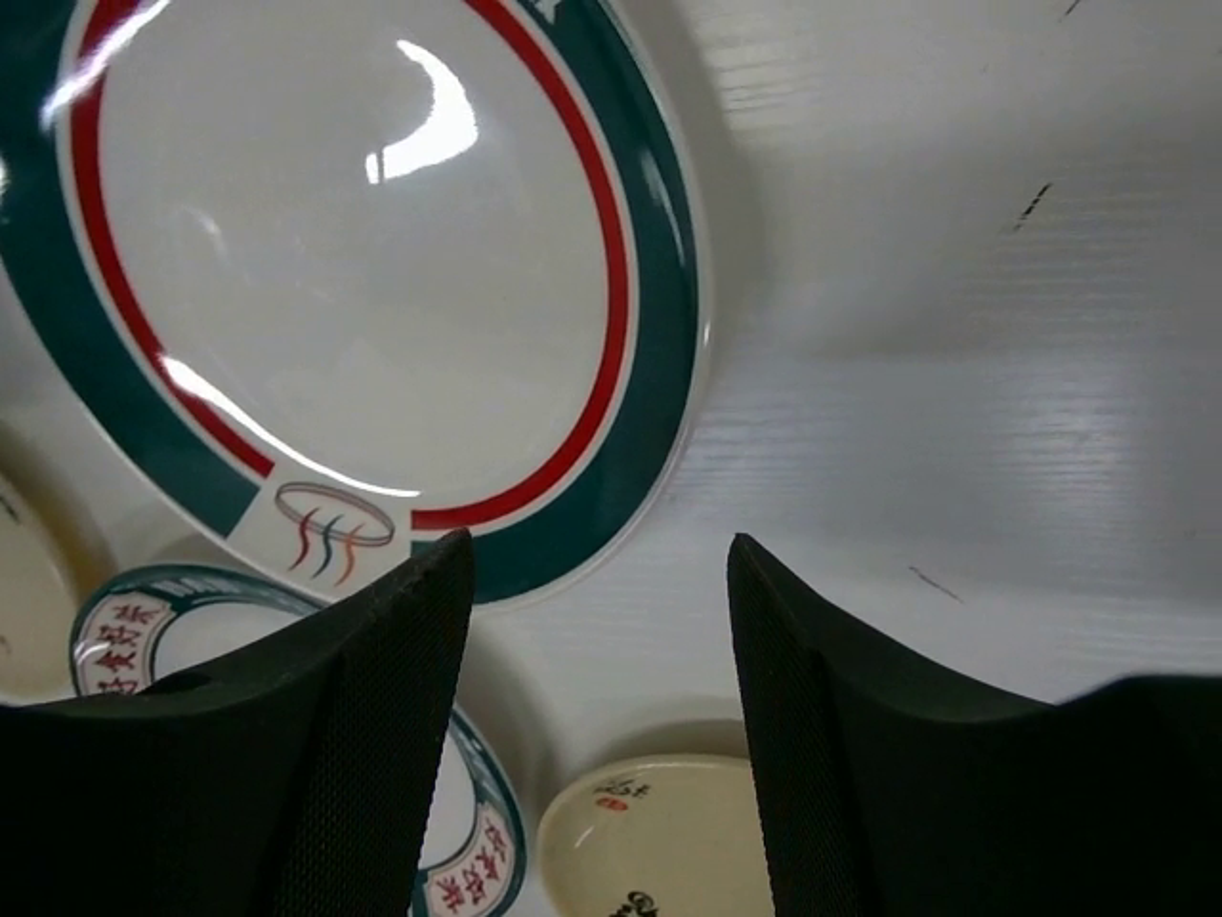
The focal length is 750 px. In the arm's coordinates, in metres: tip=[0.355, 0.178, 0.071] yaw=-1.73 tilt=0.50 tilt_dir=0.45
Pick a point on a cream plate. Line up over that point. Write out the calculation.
Cream plate: at (652, 835)
Spot straight below the gripper: (655, 459)
Error right in the picture: about -0.003 m
Error up in the picture: about -0.164 m
Picture right, in the arm's axes = (cos(yaw), sin(yaw)) = (cos(-1.73), sin(-1.73)) = (-0.159, -0.987)
Picture up, in the arm's axes = (-sin(yaw), cos(yaw)) = (0.987, -0.159)
Move = error right * picture right + error up * picture up = -0.003 * (-0.159, -0.987) + (-0.164) * (0.987, -0.159) = (-0.161, 0.029) m
Target = tip + move = (0.355, 0.178) + (-0.161, 0.029) = (0.194, 0.207) m
Distance to move = sqrt((-0.161)^2 + 0.029^2) = 0.164 m
Already lined up (within 0.02 m)? 0.164 >= 0.02, so no
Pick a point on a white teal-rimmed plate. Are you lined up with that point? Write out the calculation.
White teal-rimmed plate: at (358, 262)
Spot straight below the gripper: (655, 459)
Error right in the picture: about -0.084 m
Error up in the picture: about 0.040 m
Picture right, in the arm's axes = (cos(yaw), sin(yaw)) = (cos(-1.73), sin(-1.73)) = (-0.159, -0.987)
Picture up, in the arm's axes = (-sin(yaw), cos(yaw)) = (0.987, -0.159)
Move = error right * picture right + error up * picture up = -0.084 * (-0.159, -0.987) + 0.040 * (0.987, -0.159) = (0.053, 0.077) m
Target = tip + move = (0.355, 0.178) + (0.053, 0.077) = (0.408, 0.255) m
Distance to move = sqrt(0.053^2 + 0.077^2) = 0.093 m
Lined up (within 0.02 m)? 0.093 >= 0.02, so no
